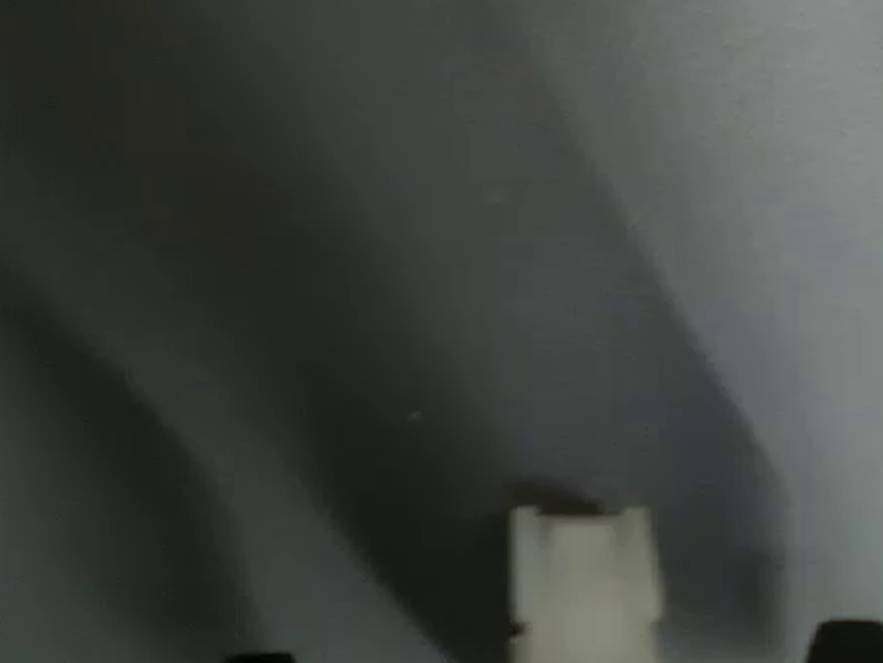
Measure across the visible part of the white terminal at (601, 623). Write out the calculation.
Real size ≈ 1.1 cm
Endpoints: (516, 623), (655, 623)
Size in pixels = 655 − 516 = 139 px
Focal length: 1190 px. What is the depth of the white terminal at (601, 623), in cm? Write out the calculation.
Depth = focal length × real size / size in pixels = 1190 × 1.1 / 139 = 9.4 cm
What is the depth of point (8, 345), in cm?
10.0
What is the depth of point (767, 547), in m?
0.111
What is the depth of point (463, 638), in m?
0.114
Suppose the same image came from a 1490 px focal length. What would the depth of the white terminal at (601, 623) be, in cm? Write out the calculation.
Depth = focal length × real size / size in pixels = 1490 × 1.1 / 139 = 11.8 cm
